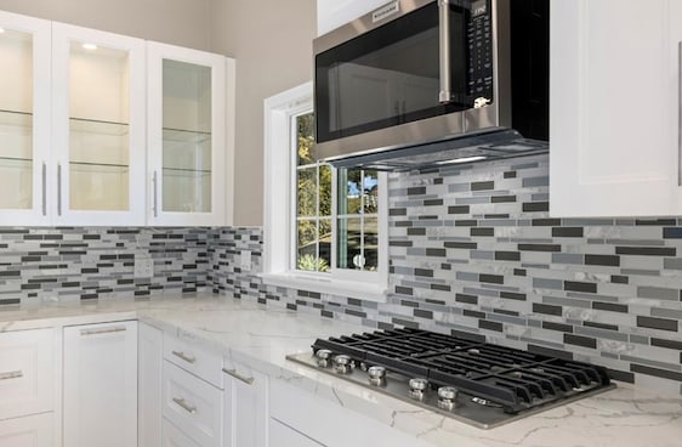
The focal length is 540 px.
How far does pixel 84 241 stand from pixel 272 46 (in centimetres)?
148

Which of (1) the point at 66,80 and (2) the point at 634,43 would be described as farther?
(1) the point at 66,80

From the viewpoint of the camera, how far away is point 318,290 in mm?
2371

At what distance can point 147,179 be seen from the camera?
9.38 feet

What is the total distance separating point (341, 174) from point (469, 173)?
2.52 feet

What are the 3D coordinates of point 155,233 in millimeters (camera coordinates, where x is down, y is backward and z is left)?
(62, -3219, 1107)

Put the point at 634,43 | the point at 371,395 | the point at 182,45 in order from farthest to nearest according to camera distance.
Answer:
the point at 182,45, the point at 371,395, the point at 634,43

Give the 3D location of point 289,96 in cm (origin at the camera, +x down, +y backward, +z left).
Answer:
(-61, -261, 25)

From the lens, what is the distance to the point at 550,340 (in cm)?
152

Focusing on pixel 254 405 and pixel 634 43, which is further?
pixel 254 405

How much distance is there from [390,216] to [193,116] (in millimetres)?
1539

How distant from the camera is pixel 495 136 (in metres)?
1.31

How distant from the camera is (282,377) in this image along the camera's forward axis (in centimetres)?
150

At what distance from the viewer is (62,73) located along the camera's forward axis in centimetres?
261

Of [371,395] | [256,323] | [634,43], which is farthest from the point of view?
[256,323]

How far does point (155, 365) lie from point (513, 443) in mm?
1802

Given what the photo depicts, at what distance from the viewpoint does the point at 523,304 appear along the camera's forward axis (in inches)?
62.4

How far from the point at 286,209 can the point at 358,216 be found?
611 millimetres

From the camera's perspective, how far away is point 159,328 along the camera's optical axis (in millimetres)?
2319

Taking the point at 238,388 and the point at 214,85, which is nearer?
the point at 238,388

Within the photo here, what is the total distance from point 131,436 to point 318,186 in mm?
1479

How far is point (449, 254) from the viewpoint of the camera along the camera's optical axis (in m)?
1.81

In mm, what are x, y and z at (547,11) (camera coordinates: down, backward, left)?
(-520, -1356, -508)
